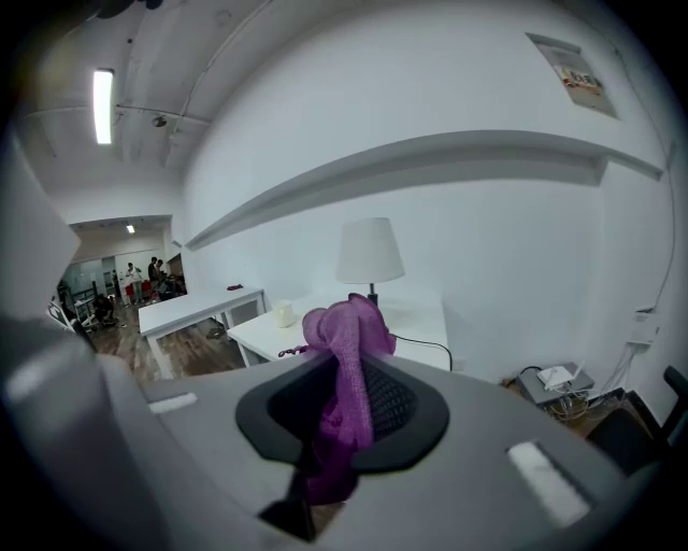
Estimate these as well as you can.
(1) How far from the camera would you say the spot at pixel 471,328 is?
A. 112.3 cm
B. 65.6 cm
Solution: B
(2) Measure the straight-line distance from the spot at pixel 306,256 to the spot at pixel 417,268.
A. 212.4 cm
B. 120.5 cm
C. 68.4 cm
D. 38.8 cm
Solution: C
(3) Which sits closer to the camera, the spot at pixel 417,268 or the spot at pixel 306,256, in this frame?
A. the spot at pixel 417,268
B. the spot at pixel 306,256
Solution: A
